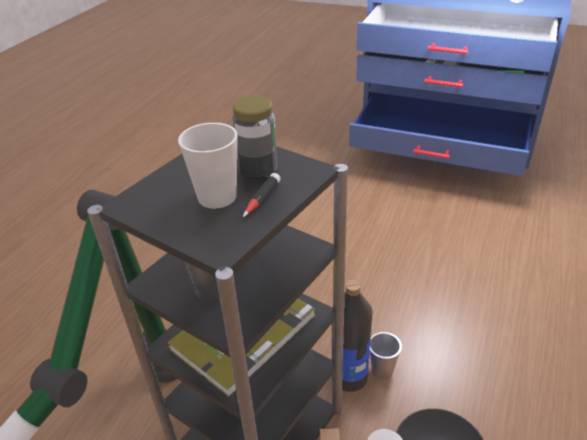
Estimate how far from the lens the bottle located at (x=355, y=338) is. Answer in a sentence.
The camera is separated from the bottle located at (x=355, y=338) by 1175 mm.
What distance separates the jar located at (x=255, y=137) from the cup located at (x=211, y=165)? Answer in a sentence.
As the crow flies, the jar located at (x=255, y=137) to the cup located at (x=211, y=165) is 91 mm.
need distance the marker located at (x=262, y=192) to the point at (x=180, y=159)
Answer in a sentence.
The direct distance between the marker located at (x=262, y=192) and the point at (x=180, y=159) works out to 184 mm.
